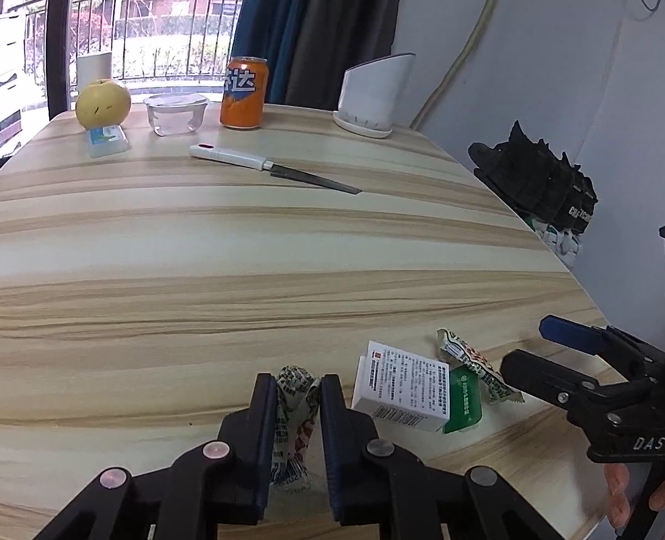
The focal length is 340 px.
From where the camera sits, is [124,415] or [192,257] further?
[192,257]

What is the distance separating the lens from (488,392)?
8.15 inches

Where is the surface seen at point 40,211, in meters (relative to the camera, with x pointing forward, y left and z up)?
(0.226, 0.270, 0.065)

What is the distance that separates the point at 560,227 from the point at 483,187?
1.425 feet

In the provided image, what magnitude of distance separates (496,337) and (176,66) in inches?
122.56

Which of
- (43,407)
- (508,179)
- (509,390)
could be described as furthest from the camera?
(508,179)

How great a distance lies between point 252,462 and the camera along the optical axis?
7.1 centimetres

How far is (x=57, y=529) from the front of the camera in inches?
1.30

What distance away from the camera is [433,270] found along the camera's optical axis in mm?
299

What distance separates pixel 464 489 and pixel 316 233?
248 millimetres

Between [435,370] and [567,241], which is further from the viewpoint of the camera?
[567,241]

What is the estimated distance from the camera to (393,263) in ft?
0.954

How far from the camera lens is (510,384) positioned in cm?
14.4

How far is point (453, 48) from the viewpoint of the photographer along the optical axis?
4.022ft

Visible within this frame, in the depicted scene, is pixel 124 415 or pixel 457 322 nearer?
pixel 124 415

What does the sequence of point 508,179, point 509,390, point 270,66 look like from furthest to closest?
point 270,66, point 508,179, point 509,390

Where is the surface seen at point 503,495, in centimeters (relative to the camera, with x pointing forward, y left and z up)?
(5.6, -4.0, -4.9)

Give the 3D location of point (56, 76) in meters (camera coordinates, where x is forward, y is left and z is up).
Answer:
(0.874, 1.107, 0.870)

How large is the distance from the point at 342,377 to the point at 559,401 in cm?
12.1

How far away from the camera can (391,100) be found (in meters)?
0.543

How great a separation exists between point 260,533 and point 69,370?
0.437ft

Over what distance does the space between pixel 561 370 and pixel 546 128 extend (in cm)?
129.3

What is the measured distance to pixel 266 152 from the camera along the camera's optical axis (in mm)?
413
